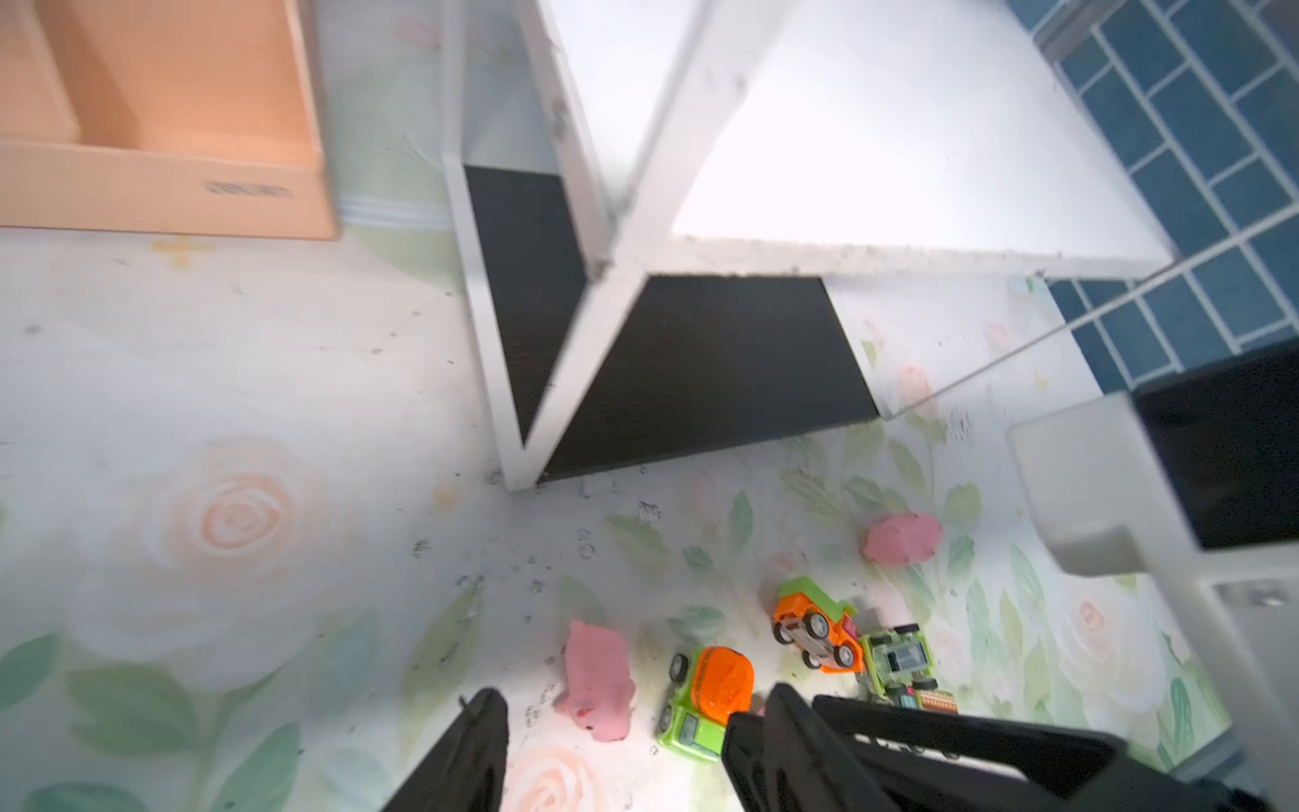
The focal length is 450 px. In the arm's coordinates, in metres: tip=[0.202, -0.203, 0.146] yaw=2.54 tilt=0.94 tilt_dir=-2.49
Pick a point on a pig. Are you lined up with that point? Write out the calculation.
Pig: pixel (593, 703)
Spot straight below the gripper: (520, 666)
Offset right in the image ≈ 0.026 m
Offset up in the image ≈ -0.014 m
Image right, in the arm's axes = (cos(yaw), sin(yaw)) = (cos(2.54), sin(2.54)) = (-0.824, 0.566)
Image up, in the arm's axes = (-sin(yaw), cos(yaw)) = (-0.566, -0.824)
Move = offset right × image right + offset up × image up = 0.026 × (-0.824, 0.566) + (-0.014) × (-0.566, -0.824) = (-0.013, 0.026) m
Goal = tip + move = (0.202, -0.203) + (-0.013, 0.026) = (0.189, -0.177) m
Distance to move = √((-0.013)² + 0.026²) = 0.029 m
Lined up (within 0.02 m)? 0.029 ≥ 0.02, so no
